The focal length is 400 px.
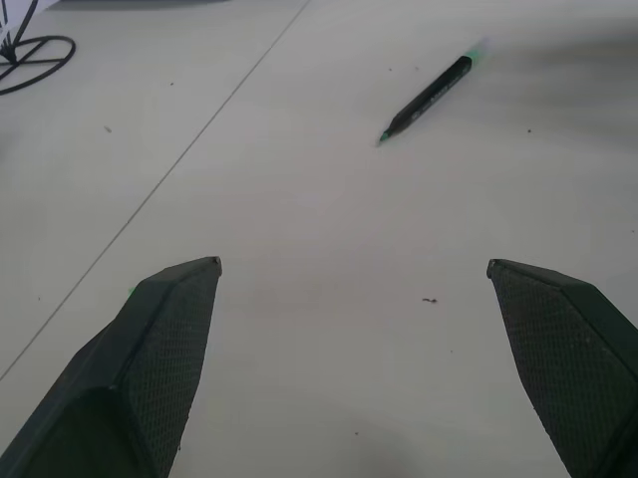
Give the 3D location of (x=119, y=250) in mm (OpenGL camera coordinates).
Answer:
(-117, -6, -226)

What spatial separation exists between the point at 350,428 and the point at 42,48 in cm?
53.9

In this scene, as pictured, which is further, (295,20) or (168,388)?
(295,20)

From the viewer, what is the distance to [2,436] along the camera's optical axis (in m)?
0.169

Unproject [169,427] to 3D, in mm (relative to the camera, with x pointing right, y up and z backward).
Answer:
(-26, -33, -68)

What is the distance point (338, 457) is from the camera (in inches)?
5.22

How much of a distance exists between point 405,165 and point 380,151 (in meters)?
0.020

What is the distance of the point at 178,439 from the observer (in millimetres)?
72

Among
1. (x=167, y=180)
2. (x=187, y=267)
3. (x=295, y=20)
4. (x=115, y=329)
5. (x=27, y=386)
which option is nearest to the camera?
(x=115, y=329)

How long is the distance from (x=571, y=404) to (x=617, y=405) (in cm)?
1.1

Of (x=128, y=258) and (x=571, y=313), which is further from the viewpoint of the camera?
(x=128, y=258)

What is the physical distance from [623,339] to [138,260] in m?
0.217

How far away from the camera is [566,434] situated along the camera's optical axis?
0.070m

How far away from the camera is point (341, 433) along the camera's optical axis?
0.138 m

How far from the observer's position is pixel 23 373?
0.617 feet

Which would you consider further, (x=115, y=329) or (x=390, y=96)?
(x=390, y=96)

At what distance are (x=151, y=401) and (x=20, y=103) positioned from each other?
0.432 m

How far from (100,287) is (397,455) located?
0.569ft

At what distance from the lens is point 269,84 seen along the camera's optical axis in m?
0.314

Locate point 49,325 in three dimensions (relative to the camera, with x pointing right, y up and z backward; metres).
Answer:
(-0.142, -0.045, -0.203)

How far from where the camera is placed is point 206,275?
0.301 feet

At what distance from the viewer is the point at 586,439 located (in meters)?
0.065

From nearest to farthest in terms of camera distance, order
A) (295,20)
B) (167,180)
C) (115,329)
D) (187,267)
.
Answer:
(115,329) → (187,267) → (167,180) → (295,20)
